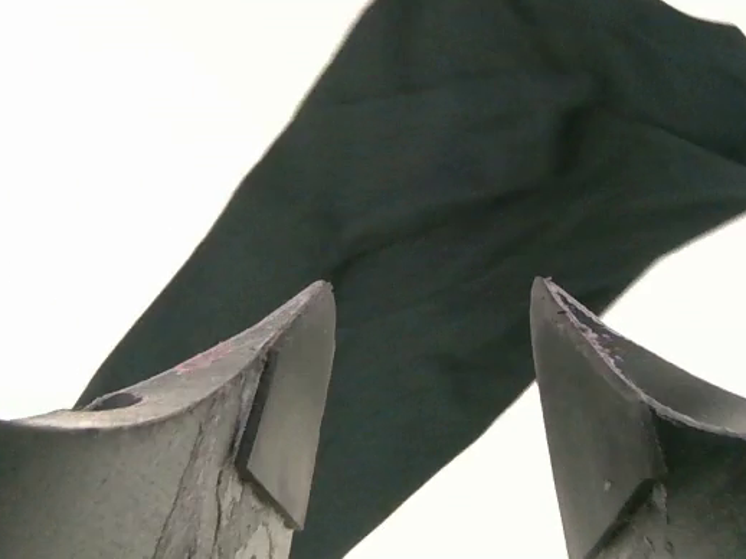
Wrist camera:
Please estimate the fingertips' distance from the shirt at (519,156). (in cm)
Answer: 22.3
